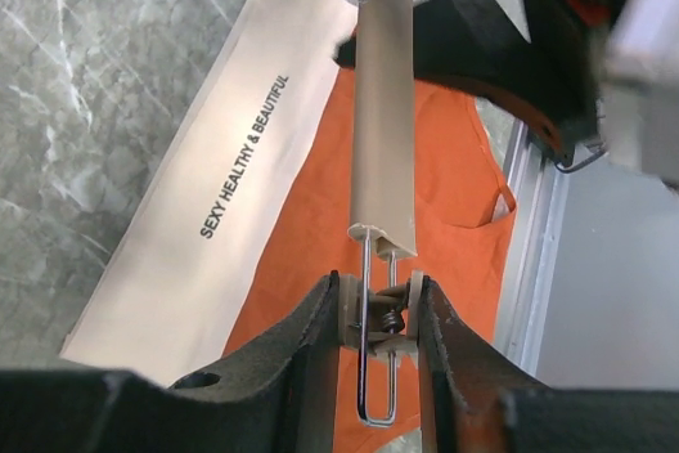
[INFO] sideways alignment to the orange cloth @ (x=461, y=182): Right 2in.
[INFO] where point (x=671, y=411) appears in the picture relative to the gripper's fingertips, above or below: Below.
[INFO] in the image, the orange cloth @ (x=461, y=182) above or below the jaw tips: Above.
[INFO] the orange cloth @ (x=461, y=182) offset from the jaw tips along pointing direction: 9in.
